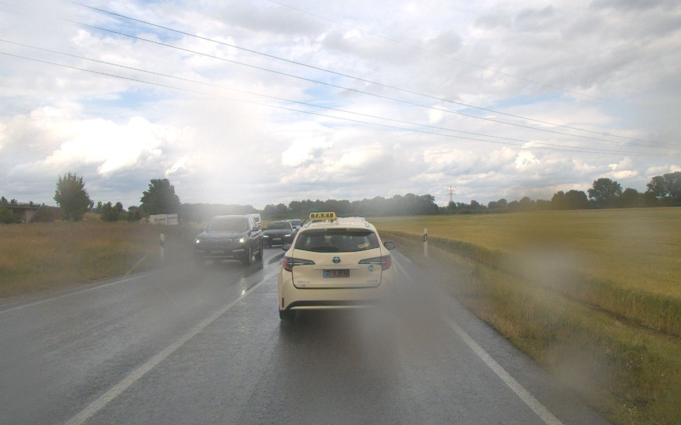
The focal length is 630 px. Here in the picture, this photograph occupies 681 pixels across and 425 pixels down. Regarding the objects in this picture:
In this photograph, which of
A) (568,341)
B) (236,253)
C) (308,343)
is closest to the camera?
(568,341)

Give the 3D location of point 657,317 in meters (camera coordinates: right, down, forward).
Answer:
(6.23, 1.97, 12.25)

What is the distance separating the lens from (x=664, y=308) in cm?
1191

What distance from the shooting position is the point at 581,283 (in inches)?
655

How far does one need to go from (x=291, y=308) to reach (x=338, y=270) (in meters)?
0.84

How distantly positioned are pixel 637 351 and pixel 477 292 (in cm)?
533

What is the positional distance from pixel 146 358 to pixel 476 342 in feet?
12.7

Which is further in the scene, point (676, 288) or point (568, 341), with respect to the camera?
point (676, 288)

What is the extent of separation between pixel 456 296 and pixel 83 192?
61.5 meters

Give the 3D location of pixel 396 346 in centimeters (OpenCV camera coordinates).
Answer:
(69, 157, 768)

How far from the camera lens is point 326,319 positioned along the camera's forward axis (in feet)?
29.6

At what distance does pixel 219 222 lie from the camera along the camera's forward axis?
2128 centimetres

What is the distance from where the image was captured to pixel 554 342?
7.23 metres

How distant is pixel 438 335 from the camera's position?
806 centimetres

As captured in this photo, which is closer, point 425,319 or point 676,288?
point 425,319

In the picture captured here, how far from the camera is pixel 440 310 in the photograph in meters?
10.1

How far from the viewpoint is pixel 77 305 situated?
11.2 metres

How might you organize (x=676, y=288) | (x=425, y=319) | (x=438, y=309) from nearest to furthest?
(x=425, y=319) → (x=438, y=309) → (x=676, y=288)

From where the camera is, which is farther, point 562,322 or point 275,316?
point 275,316

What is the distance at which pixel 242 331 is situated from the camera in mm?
8592

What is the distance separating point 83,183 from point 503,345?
6558 cm

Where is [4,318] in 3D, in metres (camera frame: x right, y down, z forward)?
(-5.17, 1.55, 9.73)

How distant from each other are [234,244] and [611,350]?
16.3m
